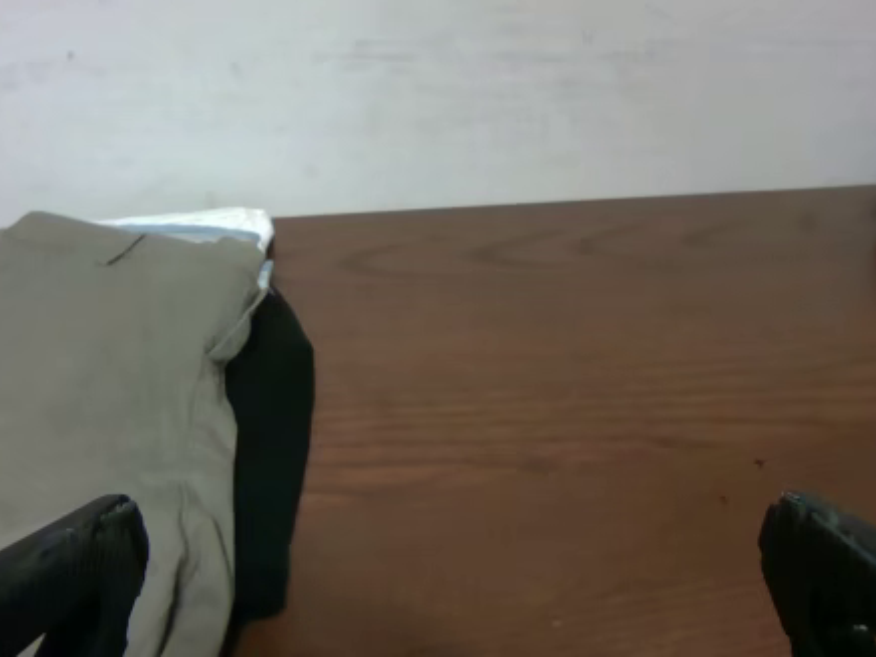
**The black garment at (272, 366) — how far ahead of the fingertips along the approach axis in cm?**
25.4 centimeters

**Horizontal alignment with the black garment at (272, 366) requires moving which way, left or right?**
left

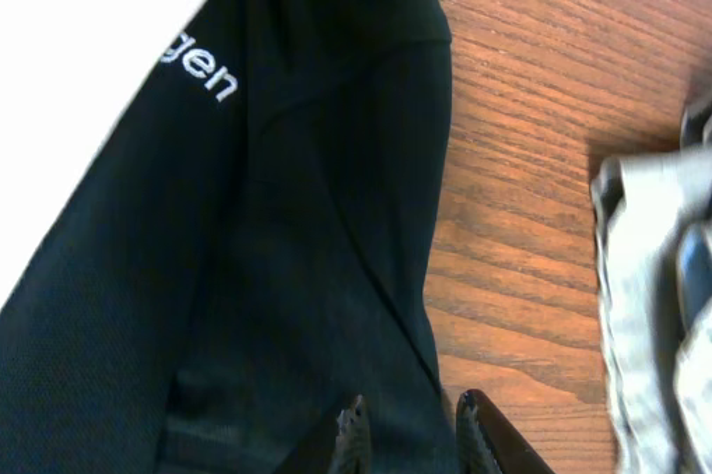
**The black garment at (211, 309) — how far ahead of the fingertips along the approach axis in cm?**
4.2 centimeters

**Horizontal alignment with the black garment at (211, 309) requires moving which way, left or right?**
left

